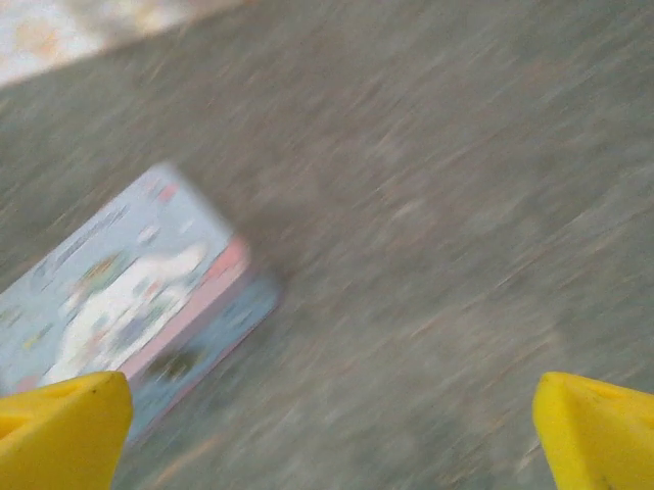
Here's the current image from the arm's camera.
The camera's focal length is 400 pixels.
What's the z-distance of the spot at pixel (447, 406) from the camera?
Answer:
It's roughly 10.2 in from the lens.
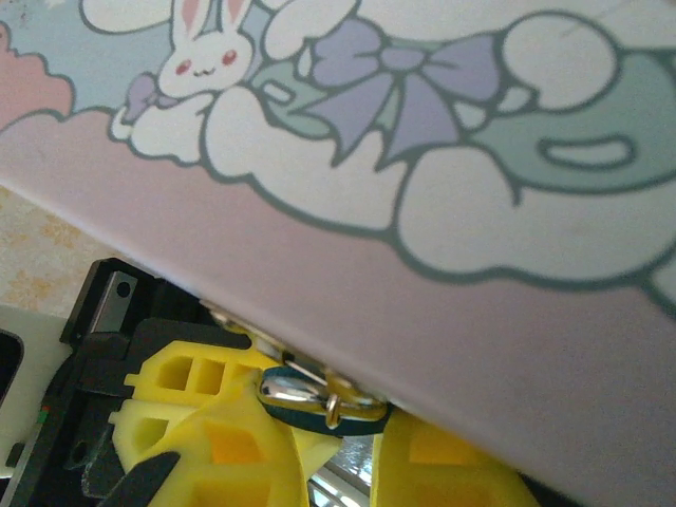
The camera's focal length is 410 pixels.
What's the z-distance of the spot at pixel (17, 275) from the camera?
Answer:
It's roughly 20.8 in from the lens.
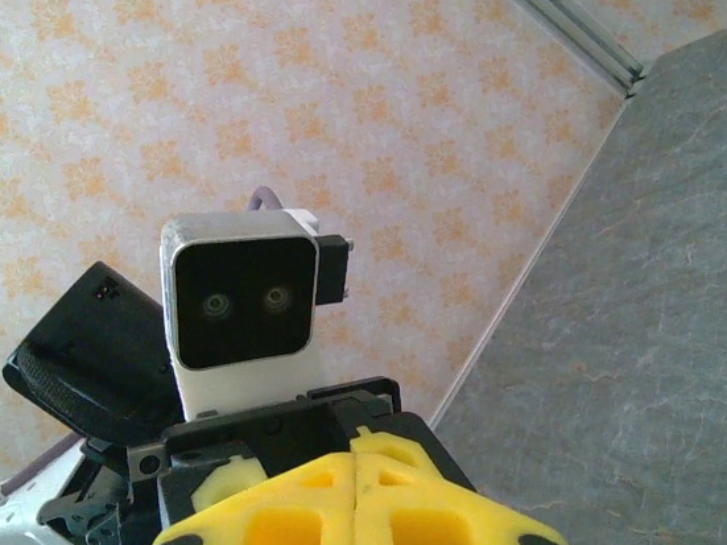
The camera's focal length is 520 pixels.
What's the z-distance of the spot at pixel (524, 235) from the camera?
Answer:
It's roughly 30.2 in from the lens.
